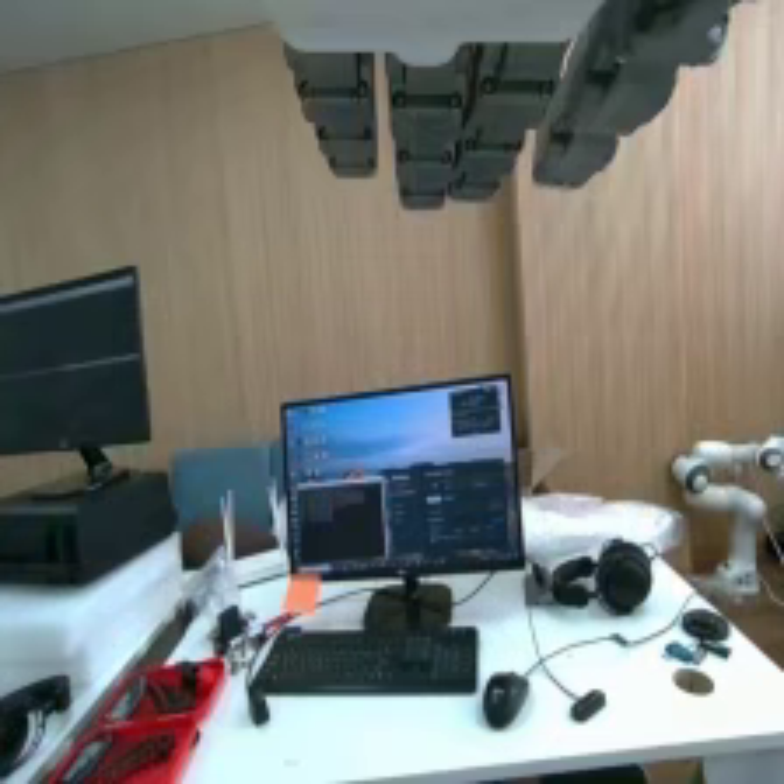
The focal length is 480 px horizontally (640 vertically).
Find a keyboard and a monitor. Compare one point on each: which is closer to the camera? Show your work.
Keyboard: pixel (446, 659), depth ≈ 93.3 cm
Monitor: pixel (71, 355), depth ≈ 123.1 cm
Depths: 93.3 < 123.1
Closer to the camera: keyboard
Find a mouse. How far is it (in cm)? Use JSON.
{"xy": [505, 694], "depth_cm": 79.9}
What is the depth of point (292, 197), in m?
2.83
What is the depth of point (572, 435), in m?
2.53
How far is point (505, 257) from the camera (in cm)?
280.1
